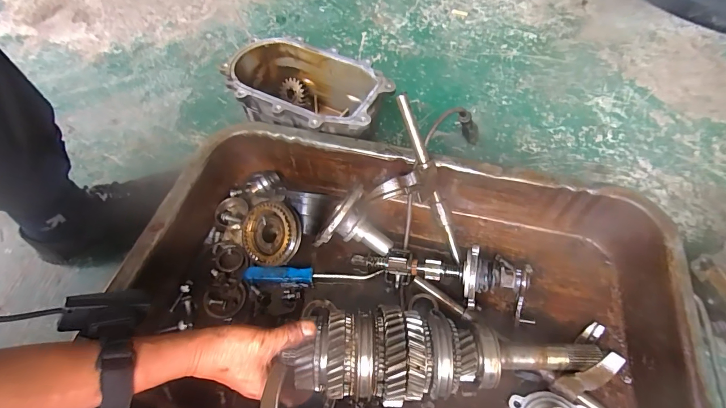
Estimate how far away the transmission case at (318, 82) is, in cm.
64.2
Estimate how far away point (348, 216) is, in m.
0.482
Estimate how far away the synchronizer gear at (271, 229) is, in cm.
53.8
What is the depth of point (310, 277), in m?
0.513
